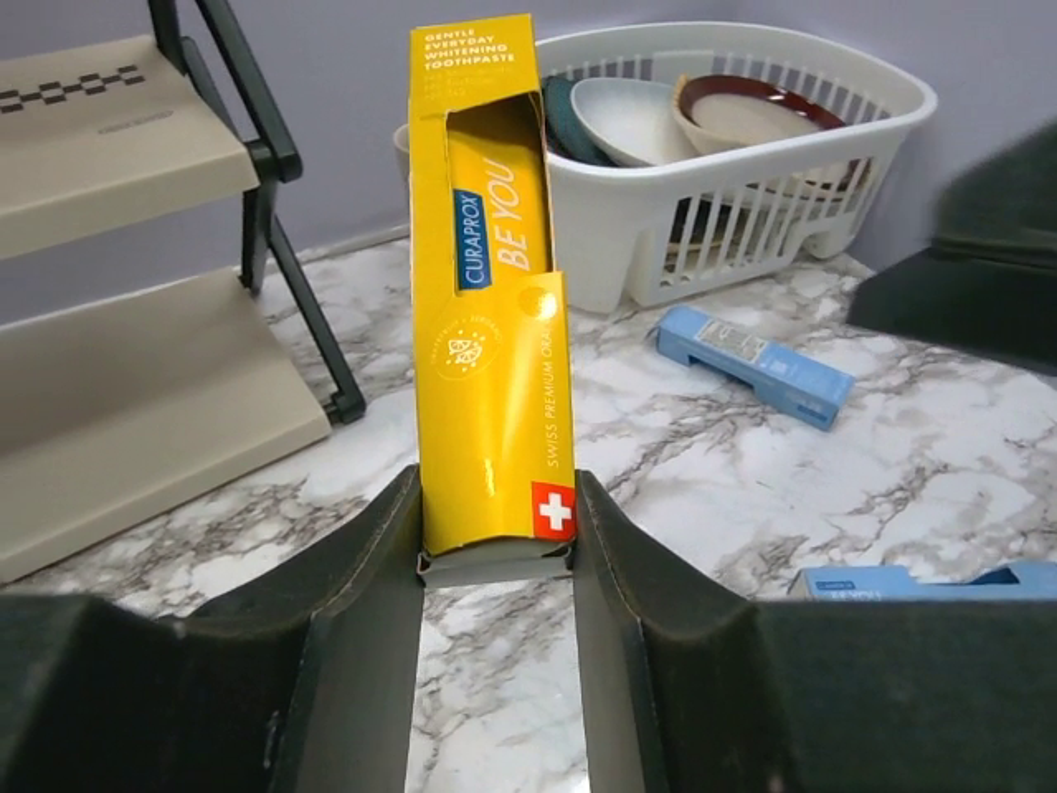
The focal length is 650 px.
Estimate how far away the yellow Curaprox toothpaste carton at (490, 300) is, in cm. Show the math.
Physical size ≈ 3.5 cm
Endpoints: (411, 303), (565, 299)
Size in pixels = √((565 - 411)² + (303 - 299)²) = 154 px
Distance = focal length · physical size / size in pixels = 650 · 3.5 / 154 = 14.8 cm
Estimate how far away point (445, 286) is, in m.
0.147
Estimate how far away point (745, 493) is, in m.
0.473
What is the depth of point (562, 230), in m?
0.552
